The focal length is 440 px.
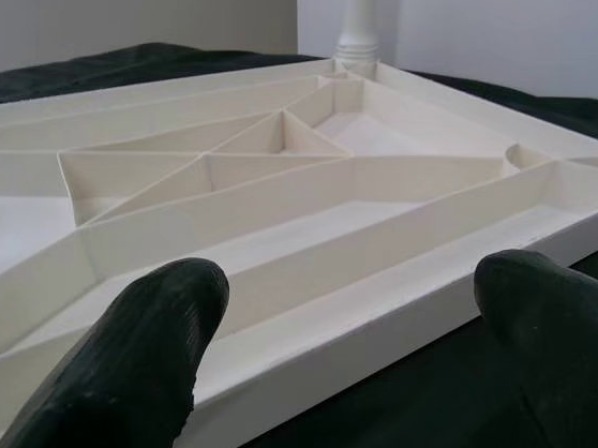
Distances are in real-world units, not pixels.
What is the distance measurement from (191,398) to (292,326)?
92mm

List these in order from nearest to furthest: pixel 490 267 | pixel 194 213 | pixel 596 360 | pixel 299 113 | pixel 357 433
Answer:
pixel 596 360, pixel 490 267, pixel 357 433, pixel 194 213, pixel 299 113

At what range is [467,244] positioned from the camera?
0.21m

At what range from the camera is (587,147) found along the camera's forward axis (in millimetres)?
248

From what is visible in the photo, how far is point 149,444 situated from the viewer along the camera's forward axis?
0.06m

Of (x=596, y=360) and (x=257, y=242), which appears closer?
(x=596, y=360)

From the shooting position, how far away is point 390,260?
0.20 metres

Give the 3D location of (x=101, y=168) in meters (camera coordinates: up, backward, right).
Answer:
(0.031, -0.252, -0.113)

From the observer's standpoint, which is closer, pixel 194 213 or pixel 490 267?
pixel 490 267

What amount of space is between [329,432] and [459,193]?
0.12m

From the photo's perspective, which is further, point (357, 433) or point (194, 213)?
point (194, 213)

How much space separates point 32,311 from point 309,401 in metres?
0.11

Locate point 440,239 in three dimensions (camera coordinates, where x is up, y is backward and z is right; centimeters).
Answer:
(-0.8, -21.0, 6.9)

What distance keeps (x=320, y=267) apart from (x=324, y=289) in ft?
0.04

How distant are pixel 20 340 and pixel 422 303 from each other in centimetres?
15.0

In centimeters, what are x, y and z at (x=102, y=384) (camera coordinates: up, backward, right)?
(-2.1, -5.8, -2.6)

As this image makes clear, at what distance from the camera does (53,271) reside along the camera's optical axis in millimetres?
178

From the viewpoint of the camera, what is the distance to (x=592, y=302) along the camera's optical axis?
68mm

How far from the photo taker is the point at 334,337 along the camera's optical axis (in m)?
0.15

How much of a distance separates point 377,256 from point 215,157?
4.47 inches

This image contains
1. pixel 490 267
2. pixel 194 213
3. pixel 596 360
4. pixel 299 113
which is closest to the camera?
pixel 596 360

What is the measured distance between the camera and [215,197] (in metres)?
0.21

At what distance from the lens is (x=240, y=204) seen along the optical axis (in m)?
0.22
